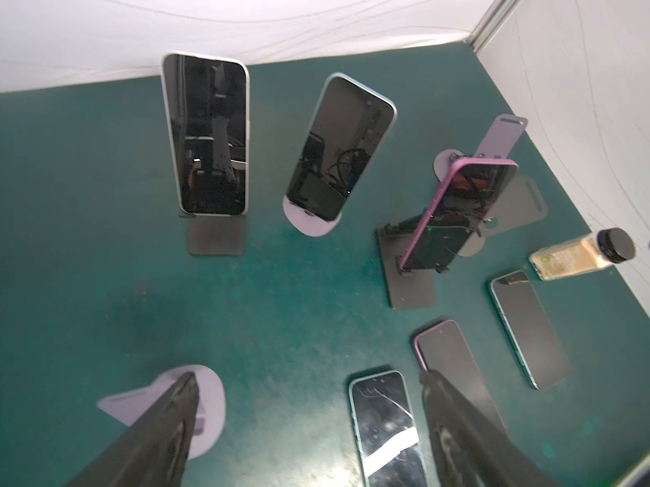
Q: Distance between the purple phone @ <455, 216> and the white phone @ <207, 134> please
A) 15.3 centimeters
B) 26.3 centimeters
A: B
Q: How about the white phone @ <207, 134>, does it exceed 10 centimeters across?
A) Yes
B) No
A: B
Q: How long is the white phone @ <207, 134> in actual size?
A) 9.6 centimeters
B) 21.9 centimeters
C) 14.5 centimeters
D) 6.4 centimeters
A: C
